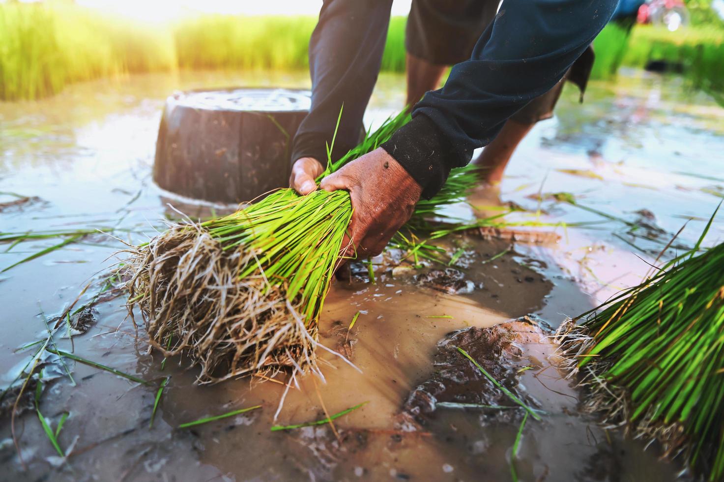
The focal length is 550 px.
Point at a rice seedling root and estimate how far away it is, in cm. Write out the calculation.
Location: (215, 307)
Edge pixels: (130, 249), (304, 367)
Size in the image = sqrt((304 - 130)**2 + (367 - 249)**2) = 210 px
True size ~ 20.1 cm
Depth = focal length * true size / size in the image = 550 * 20.1 / 210 = 52.6 cm
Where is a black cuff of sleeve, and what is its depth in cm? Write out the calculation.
Location: (421, 154)
Edge pixels: (407, 123), (439, 190)
Size in the image = sqrt((439 - 407)**2 + (190 - 123)**2) = 74 px
True size ~ 7.9 cm
Depth = focal length * true size / size in the image = 550 * 7.9 / 74 = 58.7 cm
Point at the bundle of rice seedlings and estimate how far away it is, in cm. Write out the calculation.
Location: (252, 276)
Edge pixels: (151, 343), (466, 172)
Size in the image = sqrt((466 - 151)**2 + (343 - 172)**2) = 358 px
True size ~ 35.1 cm
Depth = focal length * true size / size in the image = 550 * 35.1 / 358 = 53.9 cm
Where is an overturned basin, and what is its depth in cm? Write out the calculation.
Location: (227, 142)
Edge pixels: (154, 166), (305, 114)
Size in the image = sqrt((305 - 154)**2 + (166 - 114)**2) = 160 px
True size ~ 27.4 cm
Depth = focal length * true size / size in the image = 550 * 27.4 / 160 = 94.2 cm
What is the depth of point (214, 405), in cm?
50.9
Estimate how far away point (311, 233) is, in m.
0.580
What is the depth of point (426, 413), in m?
0.508
